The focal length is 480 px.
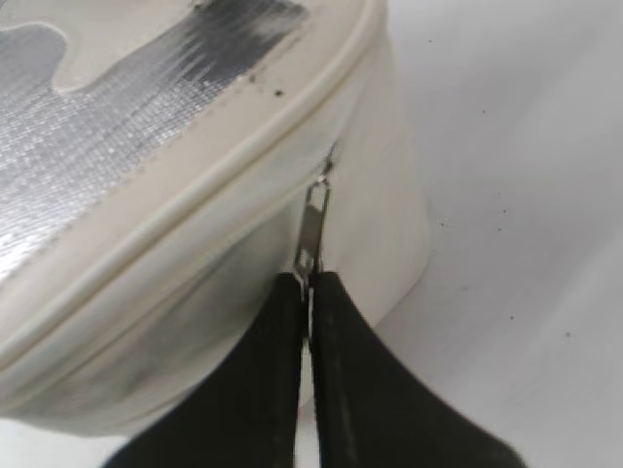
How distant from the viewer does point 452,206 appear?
0.767 ft

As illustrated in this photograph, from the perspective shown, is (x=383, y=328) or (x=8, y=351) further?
(x=383, y=328)

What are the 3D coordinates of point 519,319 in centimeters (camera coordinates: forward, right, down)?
(20.0, 8.6, 4.3)

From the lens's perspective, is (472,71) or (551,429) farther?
(472,71)

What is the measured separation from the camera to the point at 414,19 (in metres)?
0.297

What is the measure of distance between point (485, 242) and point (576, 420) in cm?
7.8

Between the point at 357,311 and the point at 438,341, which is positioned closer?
the point at 357,311

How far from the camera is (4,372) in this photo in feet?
0.261

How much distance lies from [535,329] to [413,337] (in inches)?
1.95

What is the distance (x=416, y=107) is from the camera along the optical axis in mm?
268

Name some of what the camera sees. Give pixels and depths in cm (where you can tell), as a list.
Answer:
- silver zipper (313, 222)
- table (526, 195): 22.5 cm

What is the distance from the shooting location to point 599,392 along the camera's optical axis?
181 millimetres

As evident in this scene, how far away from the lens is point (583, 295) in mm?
198

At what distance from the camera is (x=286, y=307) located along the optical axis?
9.9 centimetres

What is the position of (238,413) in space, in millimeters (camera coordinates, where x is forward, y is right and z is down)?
(66, -10, 27)

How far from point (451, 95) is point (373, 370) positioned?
21.8 centimetres

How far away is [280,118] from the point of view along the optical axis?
0.084 metres

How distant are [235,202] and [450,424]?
0.049 metres
